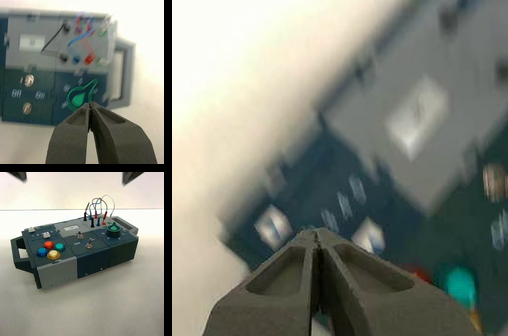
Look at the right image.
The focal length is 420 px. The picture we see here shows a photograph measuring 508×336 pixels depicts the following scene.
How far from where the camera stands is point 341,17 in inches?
12.02

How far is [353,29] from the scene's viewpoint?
0.307 meters

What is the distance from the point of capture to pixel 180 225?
10.79 inches

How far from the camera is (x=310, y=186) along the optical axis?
28.5 centimetres

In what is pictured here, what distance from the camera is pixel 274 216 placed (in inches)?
10.86

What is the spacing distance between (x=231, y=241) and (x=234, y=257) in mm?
18

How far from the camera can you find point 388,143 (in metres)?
0.301

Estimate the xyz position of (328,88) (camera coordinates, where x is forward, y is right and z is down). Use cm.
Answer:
(30.1, -0.9, -5.6)

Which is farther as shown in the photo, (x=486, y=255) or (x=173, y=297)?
(x=486, y=255)

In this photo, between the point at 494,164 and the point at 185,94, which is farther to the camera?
the point at 494,164

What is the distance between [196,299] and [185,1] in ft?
0.681

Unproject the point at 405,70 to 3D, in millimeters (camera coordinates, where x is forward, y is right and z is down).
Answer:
(307, 45, -69)

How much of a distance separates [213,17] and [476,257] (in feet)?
0.829

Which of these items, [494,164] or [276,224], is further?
[494,164]

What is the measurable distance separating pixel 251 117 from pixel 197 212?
7.5 centimetres

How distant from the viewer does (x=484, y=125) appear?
316 mm

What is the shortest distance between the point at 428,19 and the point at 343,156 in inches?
4.64

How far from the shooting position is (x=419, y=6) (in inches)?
12.26

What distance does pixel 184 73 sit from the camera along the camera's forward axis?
28.0cm

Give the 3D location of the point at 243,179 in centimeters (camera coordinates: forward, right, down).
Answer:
(28.5, -6.7, 0.8)

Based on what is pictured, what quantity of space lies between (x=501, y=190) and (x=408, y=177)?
70 mm
